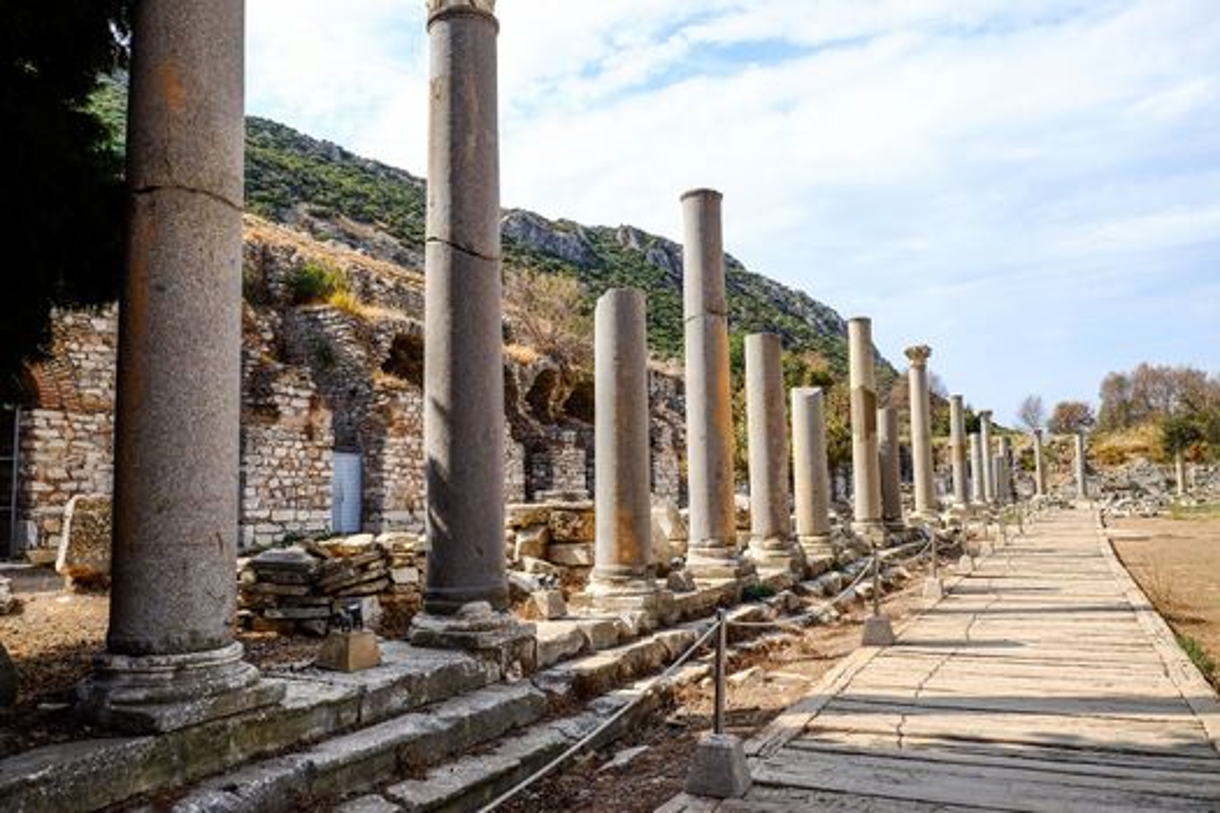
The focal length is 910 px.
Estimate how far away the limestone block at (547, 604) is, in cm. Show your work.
Opposite edges: (532, 604), (567, 604)
Physical size ≈ 32.9 cm
Apparent size = 567 − 532 = 35 px
Distance = focal length × physical size / apparent size = 910 × 32.9 / 35 = 855.4 cm
